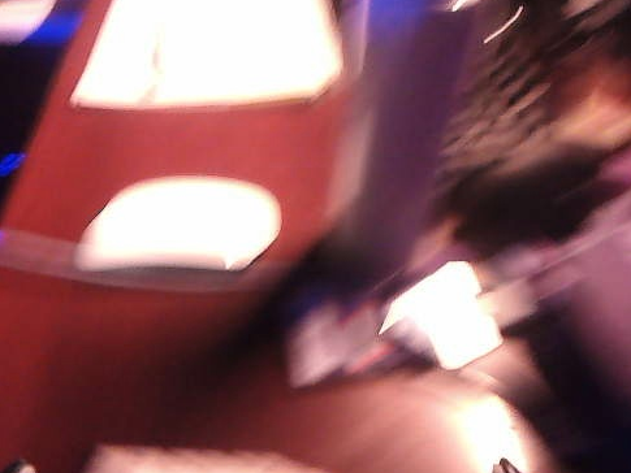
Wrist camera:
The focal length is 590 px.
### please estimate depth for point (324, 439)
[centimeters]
Looks like 29.9 centimeters.

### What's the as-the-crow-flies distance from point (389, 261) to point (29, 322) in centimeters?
Best guess: 21.4 centimeters.

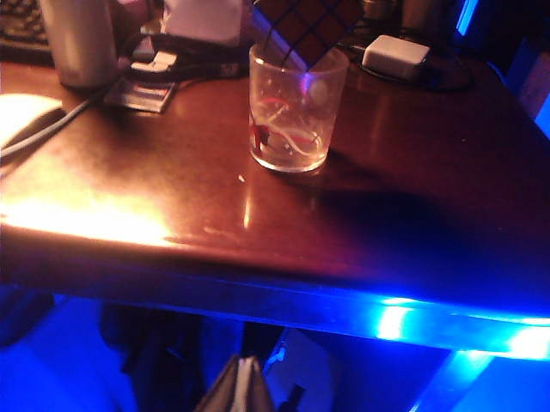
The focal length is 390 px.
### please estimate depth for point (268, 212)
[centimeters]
Looks like 30.3 centimeters.

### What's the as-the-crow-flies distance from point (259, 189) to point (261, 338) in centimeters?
Best guess: 52.2 centimeters.

